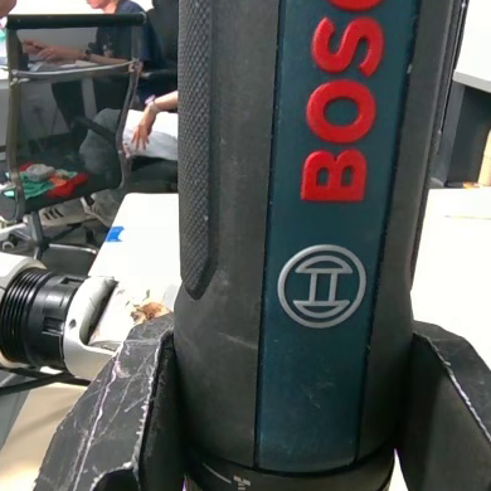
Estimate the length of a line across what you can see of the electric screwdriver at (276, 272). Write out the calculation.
Real size ~ 3.2 cm
Edge pixels: (181, 271), (410, 275)
Size in pixels = sqrt((410 - 181)**2 + (275 - 271)**2) = 229 px
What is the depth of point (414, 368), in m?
0.079
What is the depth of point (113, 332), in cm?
26.1
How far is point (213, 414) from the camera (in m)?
0.074
